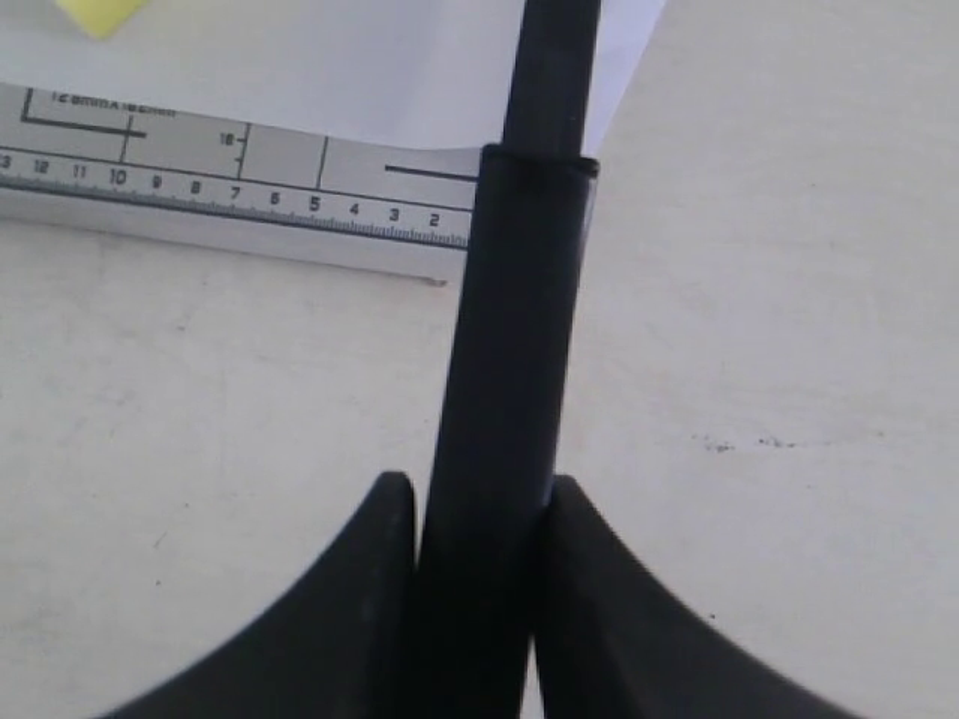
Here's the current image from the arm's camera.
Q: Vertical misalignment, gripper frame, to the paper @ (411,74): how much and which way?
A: Up 6.9 centimeters
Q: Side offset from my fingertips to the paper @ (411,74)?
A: Left 1.4 centimeters
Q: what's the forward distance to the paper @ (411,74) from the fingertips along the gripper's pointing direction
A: 9.2 centimeters
